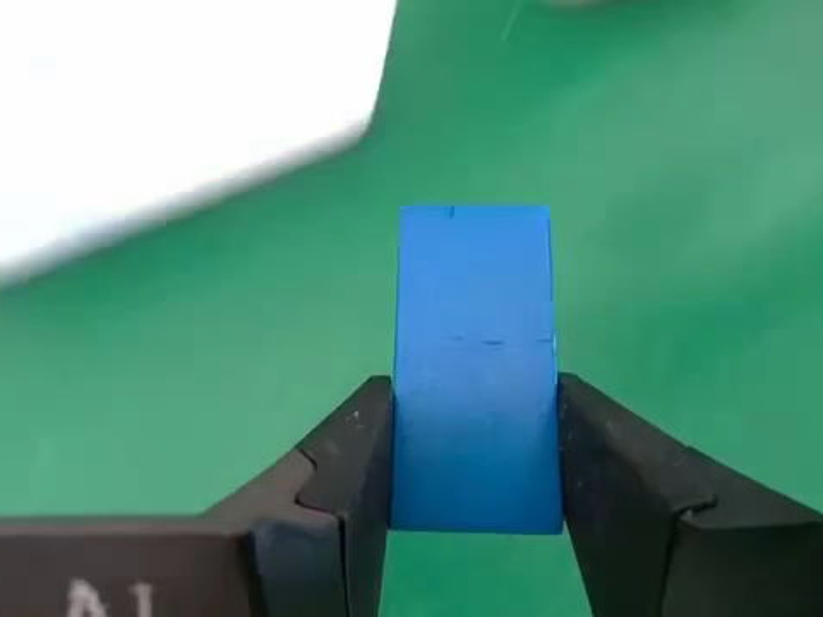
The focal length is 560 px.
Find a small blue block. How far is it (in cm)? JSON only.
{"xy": [475, 362], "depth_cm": 9.6}
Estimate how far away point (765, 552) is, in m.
0.046
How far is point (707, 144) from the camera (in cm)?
25.5
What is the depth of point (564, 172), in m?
0.242
